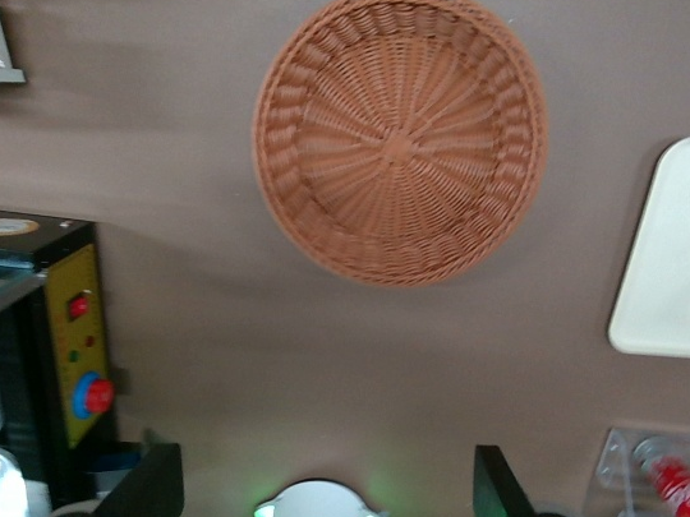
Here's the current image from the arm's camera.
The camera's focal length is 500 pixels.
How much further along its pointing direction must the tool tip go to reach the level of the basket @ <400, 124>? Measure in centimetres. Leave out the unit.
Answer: 40.2
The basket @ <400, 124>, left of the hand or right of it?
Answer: right
